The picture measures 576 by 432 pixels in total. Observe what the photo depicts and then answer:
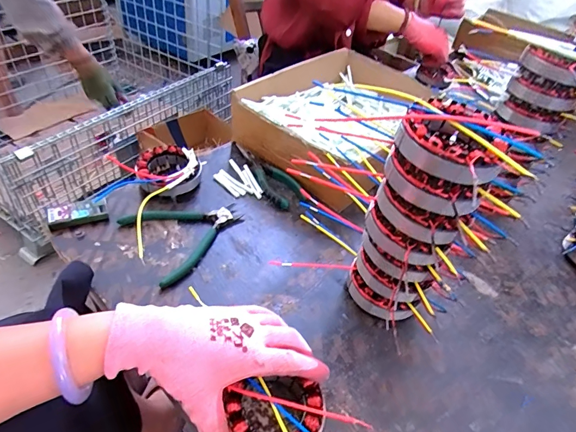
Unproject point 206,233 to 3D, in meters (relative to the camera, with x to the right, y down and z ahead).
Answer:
(-0.104, 0.023, 0.488)

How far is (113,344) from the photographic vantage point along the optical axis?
26.7 cm

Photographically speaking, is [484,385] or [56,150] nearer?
[484,385]

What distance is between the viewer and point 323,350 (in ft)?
1.308

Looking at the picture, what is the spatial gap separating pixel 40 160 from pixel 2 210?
0.281m

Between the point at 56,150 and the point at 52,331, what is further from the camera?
the point at 56,150

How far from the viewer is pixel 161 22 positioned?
4.616 feet

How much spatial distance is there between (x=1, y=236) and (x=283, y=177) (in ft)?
3.494

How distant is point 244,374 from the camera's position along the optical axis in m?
0.303

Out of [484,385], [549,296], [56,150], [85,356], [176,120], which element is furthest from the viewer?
[176,120]

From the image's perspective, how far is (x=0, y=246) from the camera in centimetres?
113.9

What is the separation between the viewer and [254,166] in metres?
0.593

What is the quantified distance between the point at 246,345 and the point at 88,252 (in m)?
0.252

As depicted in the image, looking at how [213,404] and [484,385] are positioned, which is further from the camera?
[484,385]

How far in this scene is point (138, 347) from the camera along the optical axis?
0.881 feet

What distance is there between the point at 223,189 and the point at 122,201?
0.446 ft

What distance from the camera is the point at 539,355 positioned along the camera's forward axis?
42.8cm

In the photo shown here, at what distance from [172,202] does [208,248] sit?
9.8 cm

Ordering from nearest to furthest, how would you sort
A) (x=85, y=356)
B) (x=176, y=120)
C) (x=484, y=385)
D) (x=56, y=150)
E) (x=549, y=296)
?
(x=85, y=356) → (x=484, y=385) → (x=549, y=296) → (x=56, y=150) → (x=176, y=120)

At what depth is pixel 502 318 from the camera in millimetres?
459

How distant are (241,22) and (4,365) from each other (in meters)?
1.246

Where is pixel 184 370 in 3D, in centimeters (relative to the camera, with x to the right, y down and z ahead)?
(-7.6, 11.3, 28.2)

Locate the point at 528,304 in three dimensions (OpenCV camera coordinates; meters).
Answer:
(0.302, 0.111, 0.480)
